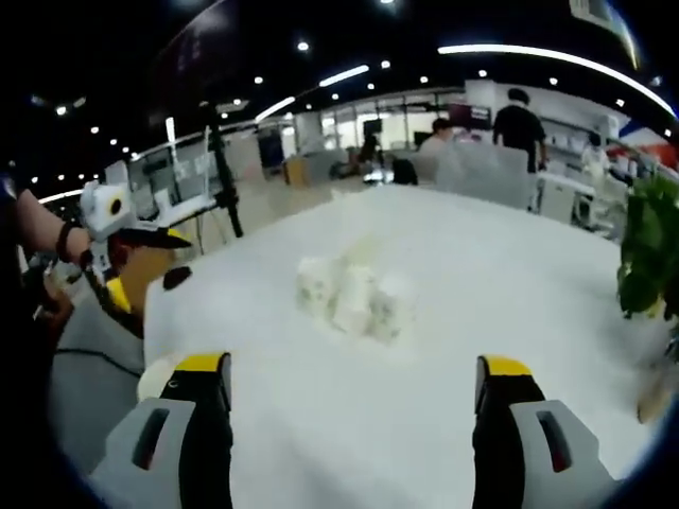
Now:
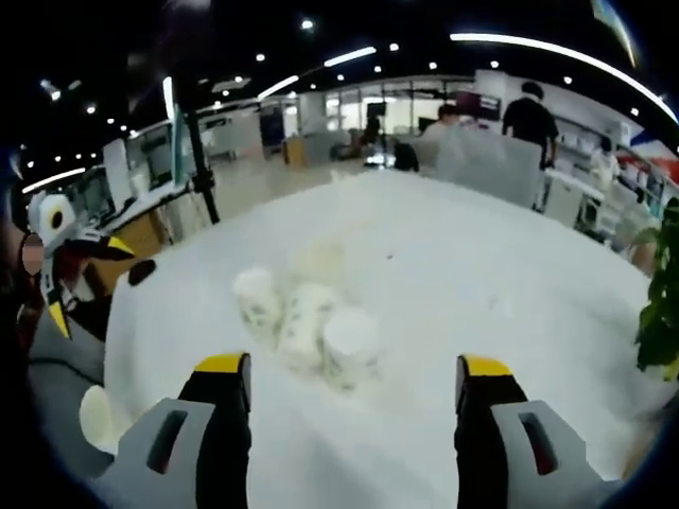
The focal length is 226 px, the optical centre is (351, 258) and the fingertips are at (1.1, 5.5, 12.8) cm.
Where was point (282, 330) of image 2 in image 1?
[338, 301]
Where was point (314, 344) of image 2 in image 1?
[367, 307]
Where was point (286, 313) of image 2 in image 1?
[341, 287]
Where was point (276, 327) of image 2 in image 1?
[330, 300]
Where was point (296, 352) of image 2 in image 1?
[352, 315]
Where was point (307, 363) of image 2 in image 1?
[359, 323]
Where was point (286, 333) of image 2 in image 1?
[343, 301]
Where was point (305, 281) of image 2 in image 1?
[351, 264]
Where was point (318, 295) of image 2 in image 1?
[364, 273]
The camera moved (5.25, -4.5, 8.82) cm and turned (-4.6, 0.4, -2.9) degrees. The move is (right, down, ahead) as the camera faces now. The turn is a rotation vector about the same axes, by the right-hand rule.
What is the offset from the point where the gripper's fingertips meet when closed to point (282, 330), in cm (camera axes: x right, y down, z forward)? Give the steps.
Match in image 1: (338, 301)
Lens distortion: too large to triangulate
Depth ≈ 22.3 cm
Right of the camera ≈ -7.3 cm
Down from the camera ≈ 7.6 cm
Offset = (right, down, depth) − fingertips = (-7.3, 7.6, 22.3) − (1.1, 5.5, 12.8) = (-8.4, 2.1, 9.5) cm
Between the fingers? no
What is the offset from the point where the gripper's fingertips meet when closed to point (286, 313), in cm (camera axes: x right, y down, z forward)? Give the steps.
Match in image 1: (341, 287)
Lens distortion: small
Corrected for the turn = (341, 287) rotated by (4.6, -0.4, 2.9) degrees = (339, 268)
Parallax in x = 339 − 286 = 53 px
Pixels from centre = 339 − 351 = -12 px
Depth = (focal length × move right − pixels from centre × move ahead) ÷ parallax = (226 × 5.25 − (-12) × 8.82) ÷ 53 = (1186.5 − (-105.84)) ÷ 53 = 1292.34 ÷ 53 = 24.4 cm
Right of the camera ≈ -7.3 cm
Down from the camera ≈ 6.3 cm
Offset = (right, down, depth) − fingertips = (-7.3, 6.3, 24.4) − (1.1, 5.5, 12.8) = (-8.4, 0.8, 11.6) cm
Between the fingers? no
